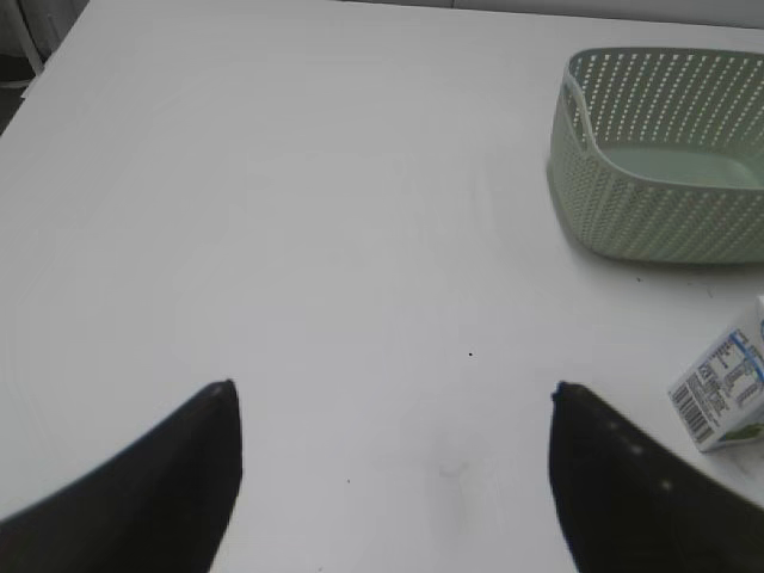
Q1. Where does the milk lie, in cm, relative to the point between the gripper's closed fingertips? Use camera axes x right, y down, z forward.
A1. [17.2, 3.2, 18.5]

